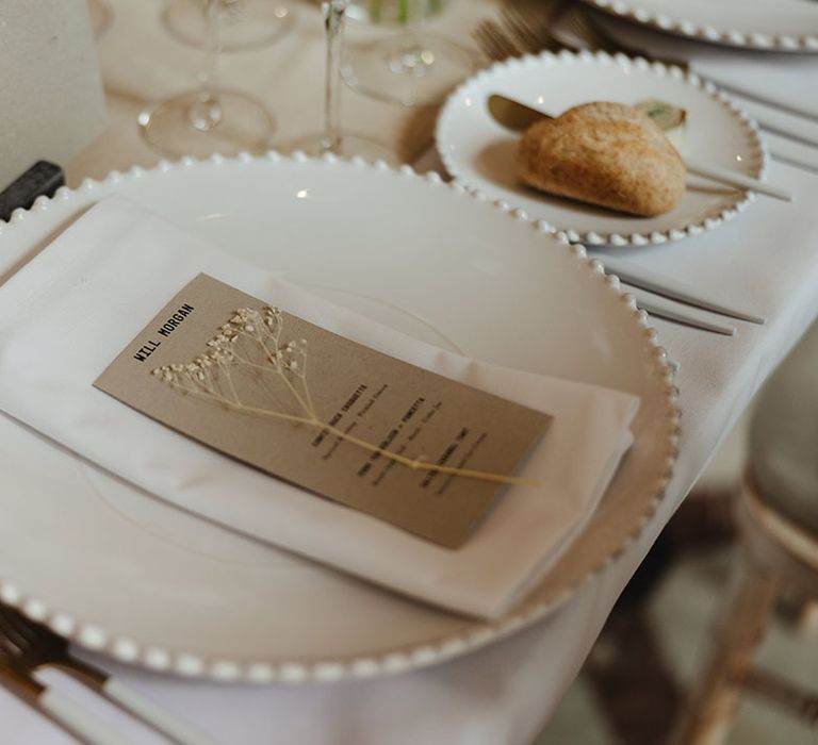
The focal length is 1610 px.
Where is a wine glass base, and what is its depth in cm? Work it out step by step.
Location: (201, 136)
Opposite edges: (140, 127), (274, 126)
Size in the image = √((274 - 140)² + (127 - 126)²) = 134 px
Actual size ≈ 7.5 cm
Distance = focal length · actual size / size in the image = 1610 · 7.5 / 134 = 90.1 cm
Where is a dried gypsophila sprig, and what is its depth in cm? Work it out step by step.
Location: (285, 373)
Opposite edges: (154, 369), (538, 484)
Size in the image = √((538 - 154)² + (484 - 369)²) = 401 px
Actual size ≈ 17.0 cm
Distance = focal length · actual size / size in the image = 1610 · 17.0 / 401 = 68.3 cm
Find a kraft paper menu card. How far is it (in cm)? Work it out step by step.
Location: (324, 411)
Opposite edges: (132, 341), (535, 487)
Size in the image = √((535 - 132)² + (487 - 341)²) = 429 px
Actual size ≈ 17.8 cm
Distance = focal length · actual size / size in the image = 1610 · 17.8 / 429 = 66.8 cm
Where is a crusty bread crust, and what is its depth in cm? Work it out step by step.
Location: (603, 160)
Opposite edges: (520, 141), (684, 177)
Size in the image = √((684 - 520)² + (177 - 141)²) = 168 px
Actual size ≈ 8.4 cm
Distance = focal length · actual size / size in the image = 1610 · 8.4 / 168 = 80.5 cm
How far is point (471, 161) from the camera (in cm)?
84.3
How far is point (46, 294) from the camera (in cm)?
69.9
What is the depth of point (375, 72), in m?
0.960
